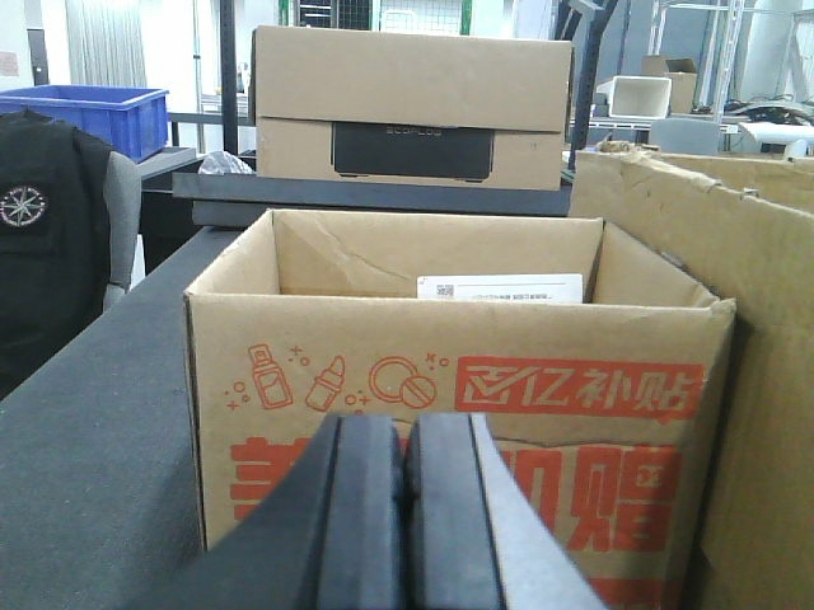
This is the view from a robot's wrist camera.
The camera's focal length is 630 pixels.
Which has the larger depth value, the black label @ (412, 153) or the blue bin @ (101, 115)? The more distant is the blue bin.
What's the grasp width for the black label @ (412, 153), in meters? 0.080 meters or so.
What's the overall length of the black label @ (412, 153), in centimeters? That's around 26.0 centimeters.
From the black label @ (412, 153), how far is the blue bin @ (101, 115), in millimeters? It's about 912 millimeters.
